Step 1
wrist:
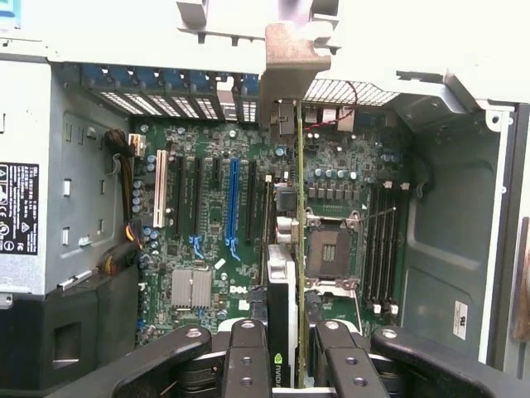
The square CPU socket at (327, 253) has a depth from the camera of 38.2 cm.
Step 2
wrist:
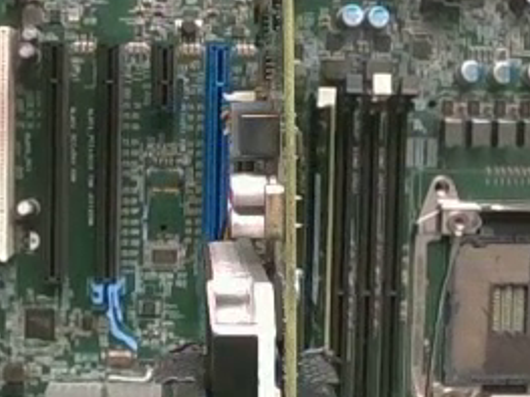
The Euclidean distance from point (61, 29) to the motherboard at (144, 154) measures 5.7 cm.
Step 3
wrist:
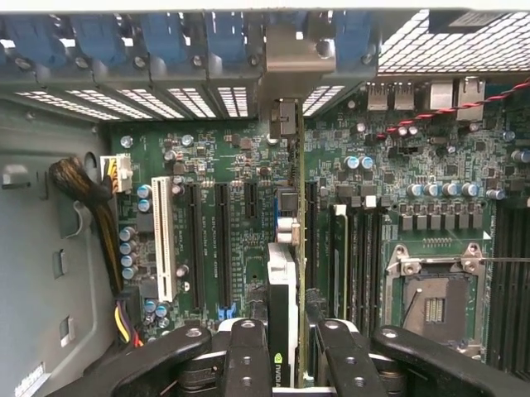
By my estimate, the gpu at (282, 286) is 12.3 cm from the camera.
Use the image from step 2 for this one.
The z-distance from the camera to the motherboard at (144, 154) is 30.1 cm.
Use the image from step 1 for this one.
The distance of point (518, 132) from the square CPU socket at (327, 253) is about 21.5 cm.
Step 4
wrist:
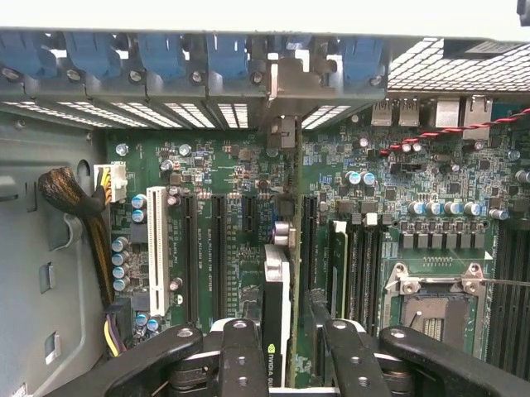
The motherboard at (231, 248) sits 22.8 cm from the camera.
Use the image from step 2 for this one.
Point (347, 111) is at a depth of 30.1 cm.
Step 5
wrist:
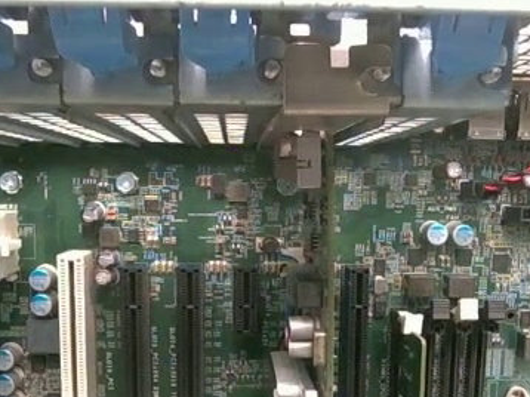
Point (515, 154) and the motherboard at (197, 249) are 12.5 cm apart.
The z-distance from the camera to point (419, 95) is 11.0 cm.
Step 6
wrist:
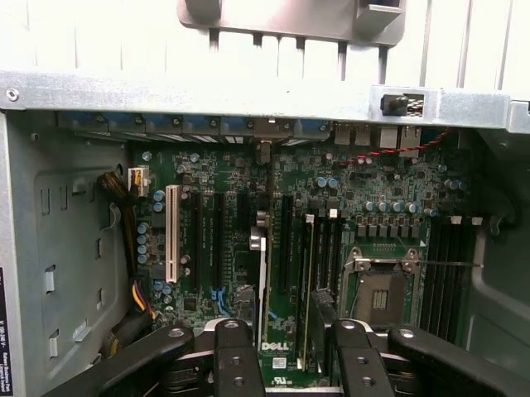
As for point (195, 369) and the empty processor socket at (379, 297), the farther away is the empty processor socket at (379, 297).
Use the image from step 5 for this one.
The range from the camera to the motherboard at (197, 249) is 21.8 cm.
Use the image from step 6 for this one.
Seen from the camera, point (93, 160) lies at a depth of 22.5 cm.
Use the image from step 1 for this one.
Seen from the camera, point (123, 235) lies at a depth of 36.8 cm.
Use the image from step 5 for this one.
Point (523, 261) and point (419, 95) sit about 14.1 cm from each other.
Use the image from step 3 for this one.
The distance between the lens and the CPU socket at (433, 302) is 24.4 cm.
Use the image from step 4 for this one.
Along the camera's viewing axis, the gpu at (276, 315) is 15.2 cm out.
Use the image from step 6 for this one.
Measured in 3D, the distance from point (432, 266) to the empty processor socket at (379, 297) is 5.9 cm.
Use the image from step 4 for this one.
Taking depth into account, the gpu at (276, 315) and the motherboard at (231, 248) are 8.4 cm apart.
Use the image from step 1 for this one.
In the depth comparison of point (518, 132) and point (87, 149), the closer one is point (518, 132).
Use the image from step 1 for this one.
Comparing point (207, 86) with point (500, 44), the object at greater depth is point (500, 44).
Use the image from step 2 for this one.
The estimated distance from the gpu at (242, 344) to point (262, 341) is 0.3 cm.
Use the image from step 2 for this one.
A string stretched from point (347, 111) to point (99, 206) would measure 10.1 cm.
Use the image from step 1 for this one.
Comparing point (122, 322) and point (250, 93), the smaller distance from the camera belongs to point (250, 93).
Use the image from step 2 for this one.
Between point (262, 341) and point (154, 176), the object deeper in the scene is point (154, 176).
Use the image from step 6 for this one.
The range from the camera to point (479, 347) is 31.1 cm.
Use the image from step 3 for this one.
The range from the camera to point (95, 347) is 20.9 cm.
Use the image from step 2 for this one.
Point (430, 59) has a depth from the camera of 31.0 cm.
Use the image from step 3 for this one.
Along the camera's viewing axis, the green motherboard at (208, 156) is 22.8 cm out.
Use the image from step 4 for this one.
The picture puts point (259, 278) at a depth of 23.1 cm.
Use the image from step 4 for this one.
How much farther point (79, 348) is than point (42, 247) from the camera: 3.5 cm.
